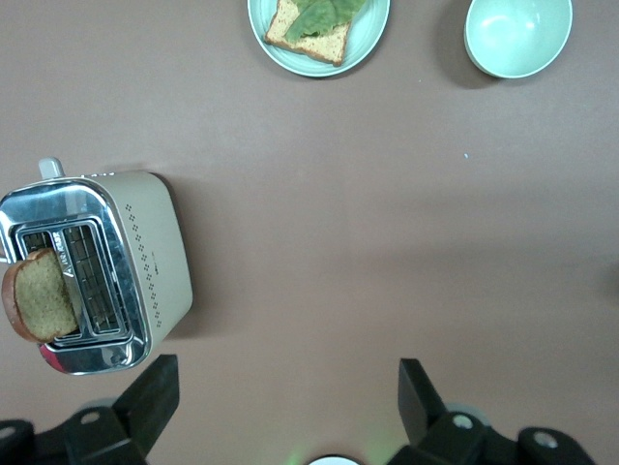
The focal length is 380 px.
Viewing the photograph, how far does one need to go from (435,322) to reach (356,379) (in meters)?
0.17

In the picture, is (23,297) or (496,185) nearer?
(23,297)

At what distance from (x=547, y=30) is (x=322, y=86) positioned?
1.050ft

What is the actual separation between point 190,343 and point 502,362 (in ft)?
1.79

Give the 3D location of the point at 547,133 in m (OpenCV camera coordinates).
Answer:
(0.356, -0.156, 0.563)

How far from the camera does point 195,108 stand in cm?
57.6

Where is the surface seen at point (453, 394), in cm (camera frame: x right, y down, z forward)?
(24.8, 27.9, 65.8)

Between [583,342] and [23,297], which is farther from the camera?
[583,342]

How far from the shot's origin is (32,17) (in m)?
0.56

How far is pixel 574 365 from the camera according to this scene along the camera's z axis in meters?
0.64

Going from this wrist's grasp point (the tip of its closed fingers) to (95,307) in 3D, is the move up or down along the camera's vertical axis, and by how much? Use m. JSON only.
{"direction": "down", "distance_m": 0.027}

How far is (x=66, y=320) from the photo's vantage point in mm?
465

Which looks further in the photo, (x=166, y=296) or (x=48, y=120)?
(x=48, y=120)

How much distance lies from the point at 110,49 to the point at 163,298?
38.5cm

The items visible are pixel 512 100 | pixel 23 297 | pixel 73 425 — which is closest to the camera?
pixel 73 425

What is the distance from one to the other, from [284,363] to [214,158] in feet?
1.21

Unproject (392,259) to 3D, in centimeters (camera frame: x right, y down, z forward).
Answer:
(13.0, 3.7, 61.2)

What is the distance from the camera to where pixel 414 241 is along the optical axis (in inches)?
23.82

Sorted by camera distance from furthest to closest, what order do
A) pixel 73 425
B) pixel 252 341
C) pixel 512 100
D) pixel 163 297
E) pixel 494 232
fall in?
pixel 252 341, pixel 494 232, pixel 512 100, pixel 163 297, pixel 73 425

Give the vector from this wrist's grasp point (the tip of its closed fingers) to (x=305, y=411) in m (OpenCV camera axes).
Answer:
(-0.003, 0.254, 0.513)

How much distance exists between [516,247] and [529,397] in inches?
10.85

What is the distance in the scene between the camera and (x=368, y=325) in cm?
63.8

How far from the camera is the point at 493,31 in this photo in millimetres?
528

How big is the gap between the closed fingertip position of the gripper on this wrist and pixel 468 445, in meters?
0.09

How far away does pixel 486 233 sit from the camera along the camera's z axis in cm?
59.8

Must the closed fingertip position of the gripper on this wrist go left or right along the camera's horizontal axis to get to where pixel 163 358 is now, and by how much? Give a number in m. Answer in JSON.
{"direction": "left", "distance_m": 0.047}

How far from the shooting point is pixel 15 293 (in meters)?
0.41
